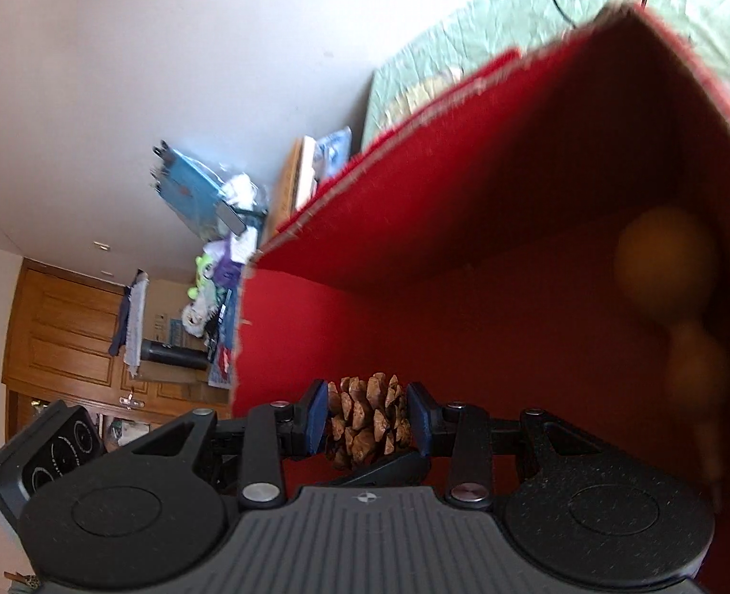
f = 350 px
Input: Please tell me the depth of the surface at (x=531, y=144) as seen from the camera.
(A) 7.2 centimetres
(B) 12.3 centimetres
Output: (B)
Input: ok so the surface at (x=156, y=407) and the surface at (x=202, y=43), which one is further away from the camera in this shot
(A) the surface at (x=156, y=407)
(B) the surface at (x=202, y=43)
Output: (A)
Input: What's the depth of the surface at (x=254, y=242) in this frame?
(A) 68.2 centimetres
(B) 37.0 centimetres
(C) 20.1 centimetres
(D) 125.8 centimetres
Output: (A)
